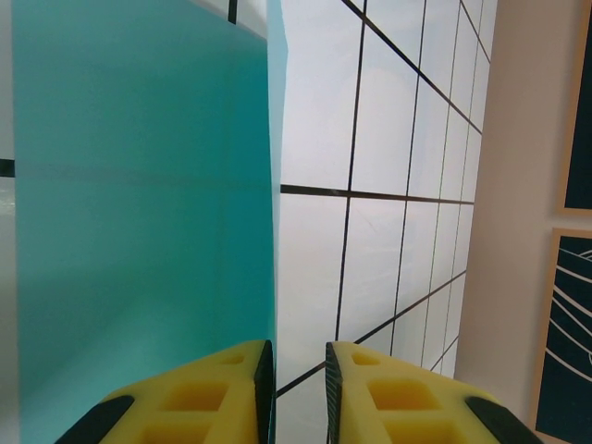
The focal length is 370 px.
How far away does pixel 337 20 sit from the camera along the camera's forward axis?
18.5 cm

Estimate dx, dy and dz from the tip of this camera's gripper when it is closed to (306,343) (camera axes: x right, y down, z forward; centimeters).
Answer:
(0.5, 3.0, 10.3)

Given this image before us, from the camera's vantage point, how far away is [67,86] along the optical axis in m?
0.090

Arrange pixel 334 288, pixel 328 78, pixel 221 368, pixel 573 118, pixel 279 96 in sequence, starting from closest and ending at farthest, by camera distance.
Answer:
1. pixel 221 368
2. pixel 279 96
3. pixel 328 78
4. pixel 334 288
5. pixel 573 118

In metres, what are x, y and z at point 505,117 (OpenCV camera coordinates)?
(0.326, -0.165, 0.559)

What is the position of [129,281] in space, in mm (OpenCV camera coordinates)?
(-50, 17, 110)

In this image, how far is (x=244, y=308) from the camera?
0.502 ft

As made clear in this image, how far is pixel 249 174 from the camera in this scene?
0.146 metres

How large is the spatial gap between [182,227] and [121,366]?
47 mm

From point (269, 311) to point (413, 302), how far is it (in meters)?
0.215

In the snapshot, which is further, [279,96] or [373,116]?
[373,116]

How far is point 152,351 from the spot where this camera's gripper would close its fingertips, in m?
0.054

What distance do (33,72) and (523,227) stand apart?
62.3 cm

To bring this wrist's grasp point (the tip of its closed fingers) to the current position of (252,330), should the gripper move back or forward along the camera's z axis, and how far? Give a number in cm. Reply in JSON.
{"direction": "forward", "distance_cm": 6.5}

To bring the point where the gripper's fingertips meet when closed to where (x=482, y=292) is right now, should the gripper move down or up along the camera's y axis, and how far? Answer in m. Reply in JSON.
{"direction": "down", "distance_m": 0.076}

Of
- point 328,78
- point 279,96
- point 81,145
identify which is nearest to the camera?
point 81,145

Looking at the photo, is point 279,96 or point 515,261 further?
point 515,261

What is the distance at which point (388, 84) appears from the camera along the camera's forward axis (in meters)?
0.245

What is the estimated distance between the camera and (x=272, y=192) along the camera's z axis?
0.159m

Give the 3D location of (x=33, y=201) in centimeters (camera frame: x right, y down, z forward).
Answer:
(-6.3, -0.6, 8.7)

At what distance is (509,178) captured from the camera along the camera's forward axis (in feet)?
1.837

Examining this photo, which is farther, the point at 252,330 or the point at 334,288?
the point at 334,288

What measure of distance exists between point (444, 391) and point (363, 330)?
0.646ft

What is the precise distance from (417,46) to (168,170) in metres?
0.243

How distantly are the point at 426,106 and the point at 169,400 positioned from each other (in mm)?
313

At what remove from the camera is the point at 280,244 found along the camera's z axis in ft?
0.552

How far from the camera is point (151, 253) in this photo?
11.5 cm
